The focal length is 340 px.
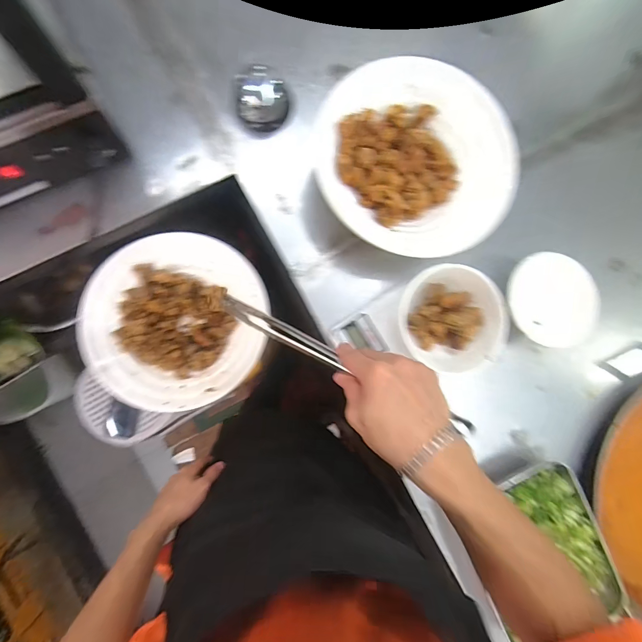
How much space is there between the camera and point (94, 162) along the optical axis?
476 millimetres

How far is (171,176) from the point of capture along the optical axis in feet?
1.724

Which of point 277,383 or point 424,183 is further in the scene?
point 277,383

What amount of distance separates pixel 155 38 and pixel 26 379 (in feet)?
3.455

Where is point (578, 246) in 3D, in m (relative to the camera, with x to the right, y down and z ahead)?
(0.461, -0.133, 0.611)

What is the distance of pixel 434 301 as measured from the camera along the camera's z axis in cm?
49.3

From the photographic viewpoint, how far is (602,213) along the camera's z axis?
586 mm

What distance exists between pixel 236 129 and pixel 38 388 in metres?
1.094

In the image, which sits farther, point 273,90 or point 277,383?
point 277,383

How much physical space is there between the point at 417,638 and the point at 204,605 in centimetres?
16.3

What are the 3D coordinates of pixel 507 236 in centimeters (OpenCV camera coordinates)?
(36.0, -16.4, 66.0)

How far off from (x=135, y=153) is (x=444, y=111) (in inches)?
19.22

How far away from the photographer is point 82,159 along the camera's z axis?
0.471m

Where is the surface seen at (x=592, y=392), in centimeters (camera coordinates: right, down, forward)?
(45.6, 12.0, 57.2)

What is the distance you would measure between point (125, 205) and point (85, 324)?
20.3cm

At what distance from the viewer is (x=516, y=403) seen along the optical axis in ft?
1.932

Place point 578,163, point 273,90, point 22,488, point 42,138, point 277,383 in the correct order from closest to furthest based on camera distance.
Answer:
point 42,138
point 273,90
point 578,163
point 277,383
point 22,488

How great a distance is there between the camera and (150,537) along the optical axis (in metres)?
0.430

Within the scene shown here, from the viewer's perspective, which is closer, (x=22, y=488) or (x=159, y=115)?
(x=159, y=115)

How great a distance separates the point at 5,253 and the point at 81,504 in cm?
128.3

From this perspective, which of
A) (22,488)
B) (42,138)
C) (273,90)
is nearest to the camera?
(42,138)

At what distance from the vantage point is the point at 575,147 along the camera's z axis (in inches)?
23.38

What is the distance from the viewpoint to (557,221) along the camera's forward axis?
2.027ft
